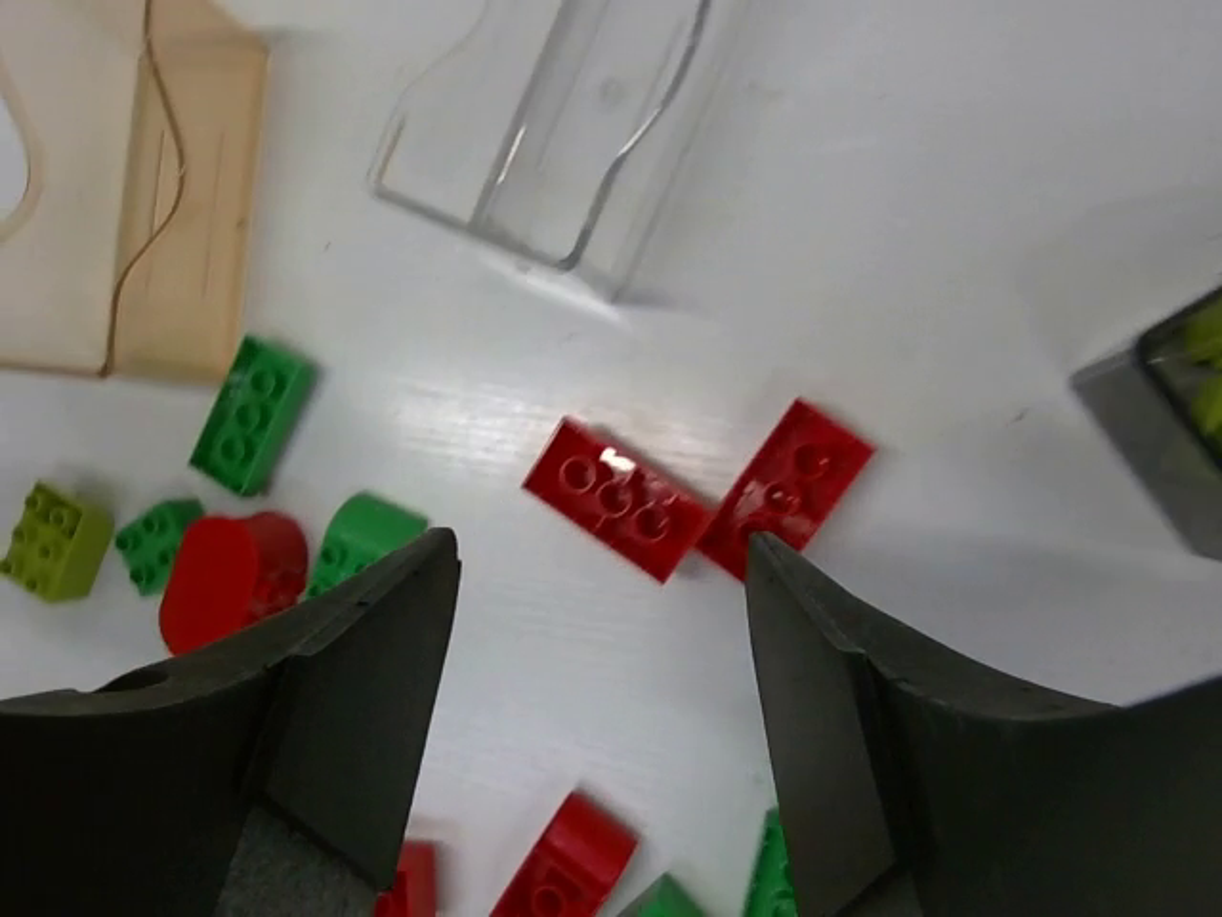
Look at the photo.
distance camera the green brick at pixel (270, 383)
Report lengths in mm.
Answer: 316 mm.
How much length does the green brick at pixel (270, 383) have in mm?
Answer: 63 mm.
